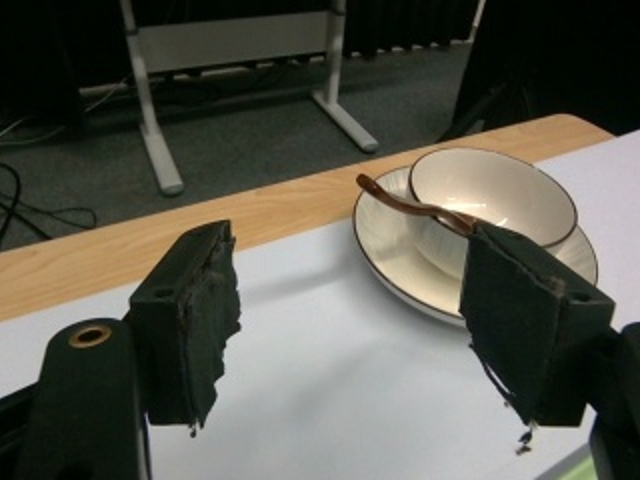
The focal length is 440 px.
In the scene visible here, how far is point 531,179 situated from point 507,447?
191 millimetres

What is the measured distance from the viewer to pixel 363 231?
13.07 inches

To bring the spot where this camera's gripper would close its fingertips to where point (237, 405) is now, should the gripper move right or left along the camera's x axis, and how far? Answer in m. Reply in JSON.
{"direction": "left", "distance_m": 0.056}

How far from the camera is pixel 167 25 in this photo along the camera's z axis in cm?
143.2

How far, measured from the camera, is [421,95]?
6.772ft

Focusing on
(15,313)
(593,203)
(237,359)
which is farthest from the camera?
(593,203)

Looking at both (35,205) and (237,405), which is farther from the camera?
(35,205)

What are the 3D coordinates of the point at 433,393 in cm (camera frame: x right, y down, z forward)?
(6.9, 9.4, 26.7)

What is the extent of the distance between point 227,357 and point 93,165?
1450mm

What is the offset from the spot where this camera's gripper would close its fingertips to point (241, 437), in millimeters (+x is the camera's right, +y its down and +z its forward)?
(-51, 102, 125)

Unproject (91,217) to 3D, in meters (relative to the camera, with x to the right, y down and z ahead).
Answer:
(-0.692, -0.069, 1.291)

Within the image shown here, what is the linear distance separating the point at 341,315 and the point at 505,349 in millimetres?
221

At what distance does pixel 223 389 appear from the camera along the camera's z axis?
25.9 centimetres

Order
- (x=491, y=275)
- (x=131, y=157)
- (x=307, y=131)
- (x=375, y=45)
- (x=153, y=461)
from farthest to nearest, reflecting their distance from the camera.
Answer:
(x=375, y=45) → (x=307, y=131) → (x=131, y=157) → (x=153, y=461) → (x=491, y=275)

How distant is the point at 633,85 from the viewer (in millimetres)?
1110

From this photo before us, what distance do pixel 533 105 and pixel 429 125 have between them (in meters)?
0.489

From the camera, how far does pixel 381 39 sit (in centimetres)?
231.3

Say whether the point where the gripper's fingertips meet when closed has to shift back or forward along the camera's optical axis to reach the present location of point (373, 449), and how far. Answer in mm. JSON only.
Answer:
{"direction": "forward", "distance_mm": 126}

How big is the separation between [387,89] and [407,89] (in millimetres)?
100

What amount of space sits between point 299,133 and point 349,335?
1521 mm

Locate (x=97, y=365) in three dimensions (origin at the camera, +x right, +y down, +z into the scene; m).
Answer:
(-0.032, 0.018, 0.061)

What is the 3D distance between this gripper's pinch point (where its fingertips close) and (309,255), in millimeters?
233

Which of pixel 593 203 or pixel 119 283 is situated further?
pixel 593 203

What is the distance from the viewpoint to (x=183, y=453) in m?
0.230

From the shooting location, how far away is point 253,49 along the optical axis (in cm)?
159.4

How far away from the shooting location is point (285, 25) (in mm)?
1580

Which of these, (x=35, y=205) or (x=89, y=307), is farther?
(x=35, y=205)
